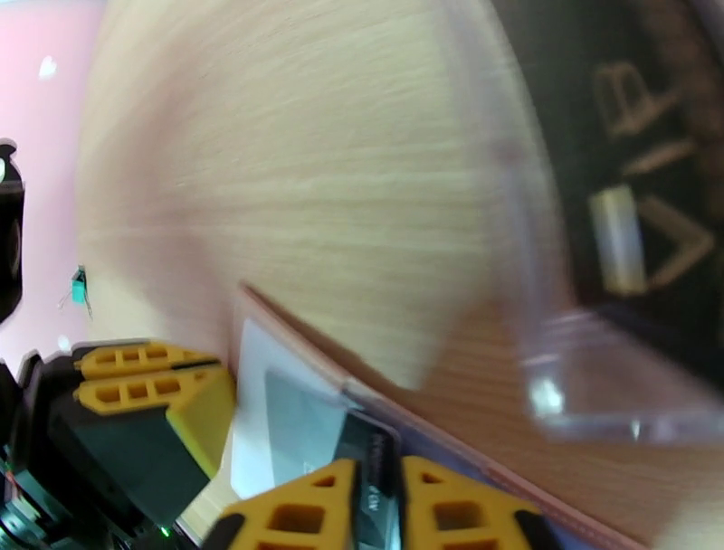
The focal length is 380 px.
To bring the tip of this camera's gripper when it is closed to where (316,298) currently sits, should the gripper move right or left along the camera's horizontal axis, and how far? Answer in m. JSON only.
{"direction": "left", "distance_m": 0.019}

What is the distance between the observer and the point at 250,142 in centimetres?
11.9

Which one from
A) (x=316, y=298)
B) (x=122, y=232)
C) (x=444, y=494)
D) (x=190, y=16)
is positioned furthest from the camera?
(x=122, y=232)

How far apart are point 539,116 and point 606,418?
0.209 ft

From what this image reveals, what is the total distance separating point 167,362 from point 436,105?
130mm

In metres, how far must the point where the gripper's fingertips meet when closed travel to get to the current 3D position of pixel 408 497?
0.021

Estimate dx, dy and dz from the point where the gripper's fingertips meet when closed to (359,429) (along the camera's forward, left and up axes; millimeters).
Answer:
(13, 6, 8)

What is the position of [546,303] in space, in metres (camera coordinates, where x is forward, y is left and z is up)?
(0.071, -0.035, -0.004)

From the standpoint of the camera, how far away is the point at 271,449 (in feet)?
0.458

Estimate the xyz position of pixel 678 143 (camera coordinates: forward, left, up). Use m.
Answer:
(0.048, -0.057, 0.026)

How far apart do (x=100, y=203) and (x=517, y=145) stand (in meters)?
0.343

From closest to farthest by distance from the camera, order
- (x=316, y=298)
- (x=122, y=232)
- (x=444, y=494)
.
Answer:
(x=444, y=494), (x=316, y=298), (x=122, y=232)

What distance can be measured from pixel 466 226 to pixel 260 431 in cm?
11.7

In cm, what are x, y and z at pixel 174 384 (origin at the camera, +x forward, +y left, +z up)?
(11.8, 7.1, -3.6)

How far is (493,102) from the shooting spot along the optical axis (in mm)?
70

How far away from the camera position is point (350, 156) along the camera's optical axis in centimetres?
9.4

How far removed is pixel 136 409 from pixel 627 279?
135 mm

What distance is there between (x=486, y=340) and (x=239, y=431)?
124 millimetres

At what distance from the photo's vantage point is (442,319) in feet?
0.282

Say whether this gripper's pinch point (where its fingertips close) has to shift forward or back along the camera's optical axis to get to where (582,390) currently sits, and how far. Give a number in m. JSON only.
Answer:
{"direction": "back", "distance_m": 0.022}

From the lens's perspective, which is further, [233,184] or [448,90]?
[233,184]

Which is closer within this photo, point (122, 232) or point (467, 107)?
point (467, 107)

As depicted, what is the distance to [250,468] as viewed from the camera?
156mm

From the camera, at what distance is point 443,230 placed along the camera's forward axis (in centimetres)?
8.2

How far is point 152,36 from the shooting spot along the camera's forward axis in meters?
0.176

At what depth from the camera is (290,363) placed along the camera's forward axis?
0.400 feet
